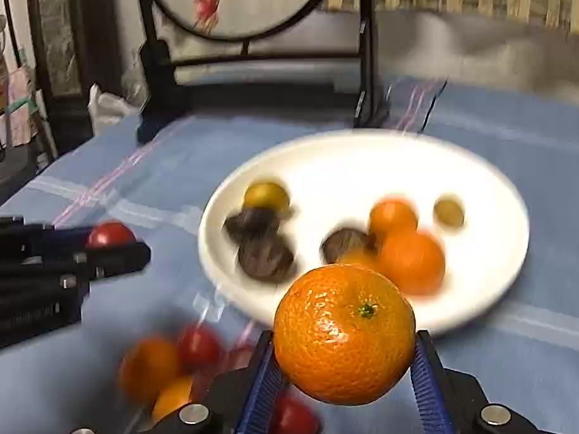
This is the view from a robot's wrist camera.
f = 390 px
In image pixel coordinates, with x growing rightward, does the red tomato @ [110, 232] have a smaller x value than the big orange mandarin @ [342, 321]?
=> Yes
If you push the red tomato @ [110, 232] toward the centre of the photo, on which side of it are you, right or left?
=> Left
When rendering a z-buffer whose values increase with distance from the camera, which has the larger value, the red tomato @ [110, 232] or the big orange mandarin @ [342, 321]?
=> The red tomato
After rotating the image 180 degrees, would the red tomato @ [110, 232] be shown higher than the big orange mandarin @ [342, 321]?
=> No
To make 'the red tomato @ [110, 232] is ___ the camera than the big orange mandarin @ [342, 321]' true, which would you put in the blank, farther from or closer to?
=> Farther from
